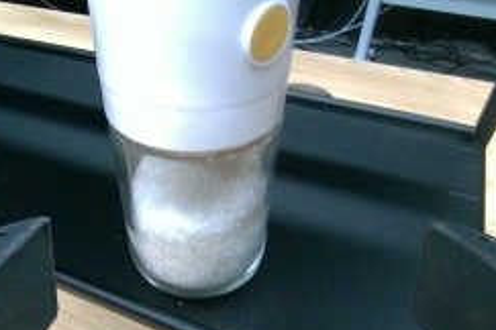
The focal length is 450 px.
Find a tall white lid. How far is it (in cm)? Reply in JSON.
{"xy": [194, 23], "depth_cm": 10.4}
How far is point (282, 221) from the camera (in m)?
0.211
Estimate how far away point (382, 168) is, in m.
0.236
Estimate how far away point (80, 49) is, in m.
0.347
